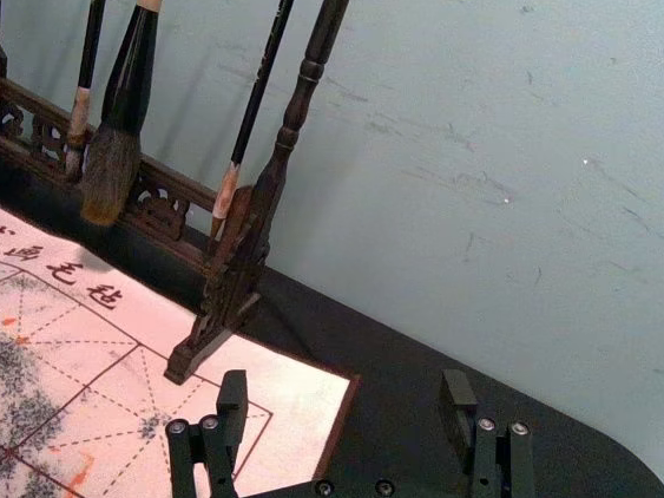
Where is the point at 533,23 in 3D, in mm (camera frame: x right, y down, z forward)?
(144, -162, 328)

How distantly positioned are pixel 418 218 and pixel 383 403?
153 millimetres

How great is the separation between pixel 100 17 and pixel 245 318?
223 millimetres

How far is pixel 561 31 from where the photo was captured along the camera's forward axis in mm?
326

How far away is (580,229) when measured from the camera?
1.210 ft

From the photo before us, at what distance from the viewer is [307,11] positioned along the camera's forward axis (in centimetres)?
36.8

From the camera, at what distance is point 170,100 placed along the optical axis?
421mm

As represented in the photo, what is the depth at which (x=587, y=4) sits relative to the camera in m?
0.32

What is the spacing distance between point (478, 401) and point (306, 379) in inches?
6.10

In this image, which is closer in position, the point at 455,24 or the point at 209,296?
the point at 209,296

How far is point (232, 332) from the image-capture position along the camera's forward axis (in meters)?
0.34

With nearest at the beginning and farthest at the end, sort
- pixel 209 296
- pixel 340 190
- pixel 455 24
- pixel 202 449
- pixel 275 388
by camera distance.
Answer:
1. pixel 202 449
2. pixel 209 296
3. pixel 275 388
4. pixel 455 24
5. pixel 340 190

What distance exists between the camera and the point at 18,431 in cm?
23.1

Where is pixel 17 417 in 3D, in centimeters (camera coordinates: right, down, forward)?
(-16.3, 8.7, 23.7)

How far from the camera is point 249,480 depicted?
0.833ft

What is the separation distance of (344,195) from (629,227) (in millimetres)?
225

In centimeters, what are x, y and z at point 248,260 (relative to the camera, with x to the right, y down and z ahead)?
(-5.4, 0.7, 29.6)

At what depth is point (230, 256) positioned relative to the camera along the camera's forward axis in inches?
11.10

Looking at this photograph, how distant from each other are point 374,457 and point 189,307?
172mm

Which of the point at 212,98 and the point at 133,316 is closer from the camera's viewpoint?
the point at 133,316

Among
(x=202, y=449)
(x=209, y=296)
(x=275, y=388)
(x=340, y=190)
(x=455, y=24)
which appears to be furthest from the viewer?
(x=340, y=190)

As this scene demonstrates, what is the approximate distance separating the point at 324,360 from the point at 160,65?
298 mm

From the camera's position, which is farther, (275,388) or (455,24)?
(455,24)
